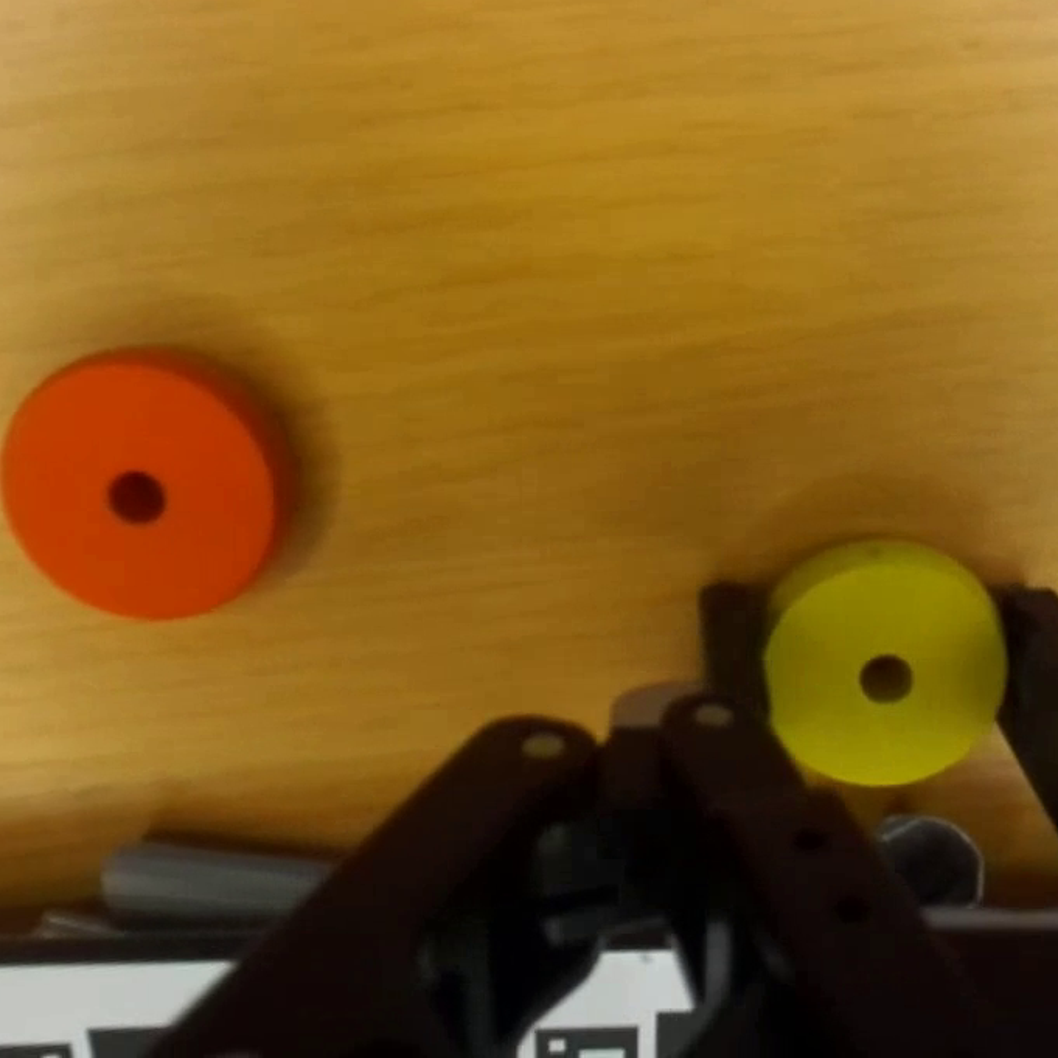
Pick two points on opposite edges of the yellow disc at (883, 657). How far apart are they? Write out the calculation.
Physical size ≈ 3.7 cm
Opposite edges: (883, 539), (883, 788)
Apparent size = 788 - 539 = 249 px
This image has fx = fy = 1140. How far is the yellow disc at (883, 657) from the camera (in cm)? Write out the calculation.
Depth = focal length * physical size / apparent size = 1140 * 3.7 / 249 = 16.9 cm
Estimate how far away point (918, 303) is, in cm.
16.0
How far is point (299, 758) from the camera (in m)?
0.174
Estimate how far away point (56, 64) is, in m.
0.144
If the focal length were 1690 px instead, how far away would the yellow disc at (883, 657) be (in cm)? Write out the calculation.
Depth = focal length * physical size / apparent size = 1690 * 3.7 / 249 = 25.1 cm
